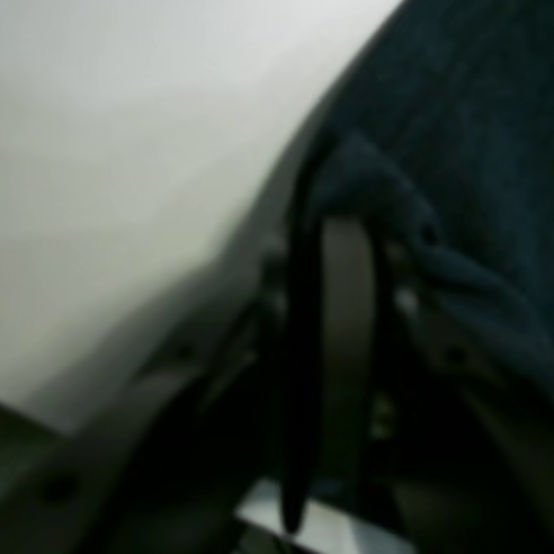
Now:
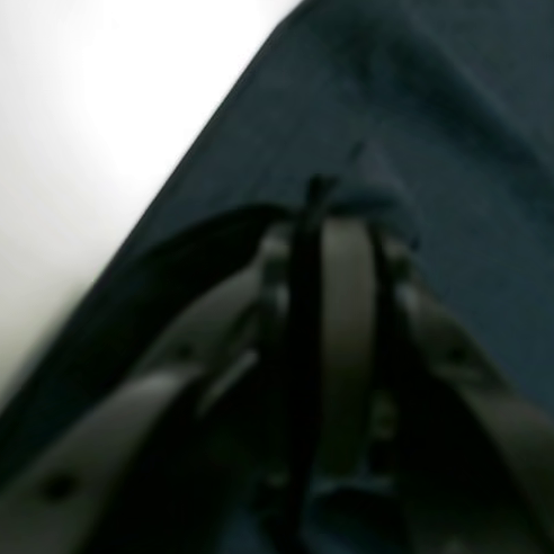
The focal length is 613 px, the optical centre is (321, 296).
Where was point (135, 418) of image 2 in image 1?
on the gripper
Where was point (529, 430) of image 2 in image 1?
on the gripper
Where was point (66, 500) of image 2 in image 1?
on the gripper
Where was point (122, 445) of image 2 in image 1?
on the gripper
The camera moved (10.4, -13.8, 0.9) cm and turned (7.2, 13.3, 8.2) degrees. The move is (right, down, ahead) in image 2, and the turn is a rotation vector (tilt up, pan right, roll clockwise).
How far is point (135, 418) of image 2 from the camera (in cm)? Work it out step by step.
Match in image 1: it moves with the camera, so can't triangulate
Depth by eye ≈ 7.4 cm
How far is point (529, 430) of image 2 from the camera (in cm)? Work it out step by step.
Match in image 1: it moves with the camera, so can't triangulate
Depth by eye ≈ 7.1 cm
